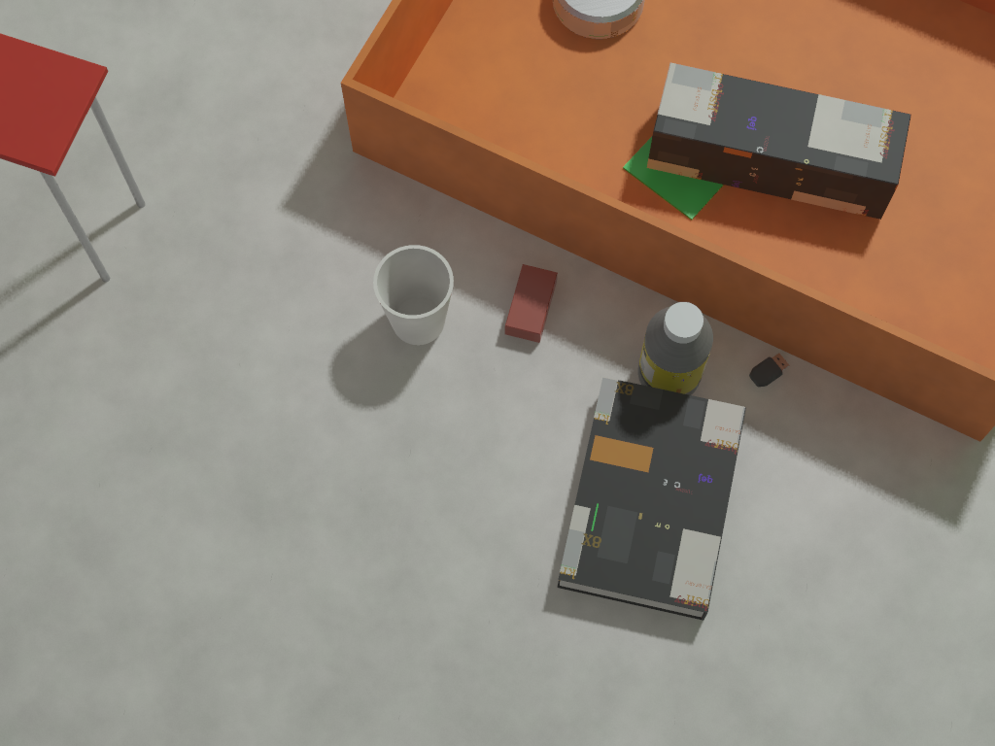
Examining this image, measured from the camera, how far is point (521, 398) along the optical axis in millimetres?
1373

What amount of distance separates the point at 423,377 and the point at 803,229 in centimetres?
35.8

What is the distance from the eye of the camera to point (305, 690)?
1.289 metres

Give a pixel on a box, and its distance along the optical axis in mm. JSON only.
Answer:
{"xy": [778, 141], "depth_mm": 1375}

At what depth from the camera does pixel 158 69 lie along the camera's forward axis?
1486 mm

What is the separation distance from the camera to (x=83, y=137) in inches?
57.54

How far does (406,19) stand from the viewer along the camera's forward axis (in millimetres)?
1407

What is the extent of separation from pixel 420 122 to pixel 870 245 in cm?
40.9

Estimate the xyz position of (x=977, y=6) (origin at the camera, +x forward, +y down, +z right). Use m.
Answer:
(1.500, -0.339, 0.444)

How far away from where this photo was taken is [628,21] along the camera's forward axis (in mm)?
1476

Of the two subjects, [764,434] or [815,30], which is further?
[815,30]

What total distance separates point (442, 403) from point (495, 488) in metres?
0.087

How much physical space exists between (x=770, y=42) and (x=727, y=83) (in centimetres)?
12.2

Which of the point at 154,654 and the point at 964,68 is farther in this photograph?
the point at 964,68

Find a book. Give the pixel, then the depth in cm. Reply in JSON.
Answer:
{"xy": [652, 498], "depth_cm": 131.2}

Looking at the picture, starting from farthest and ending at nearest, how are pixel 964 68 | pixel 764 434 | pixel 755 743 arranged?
pixel 964 68 → pixel 764 434 → pixel 755 743

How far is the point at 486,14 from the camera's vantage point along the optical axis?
4.927ft

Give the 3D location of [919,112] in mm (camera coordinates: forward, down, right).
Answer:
(1464, -235, 381)

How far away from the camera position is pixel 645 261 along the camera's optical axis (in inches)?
53.69
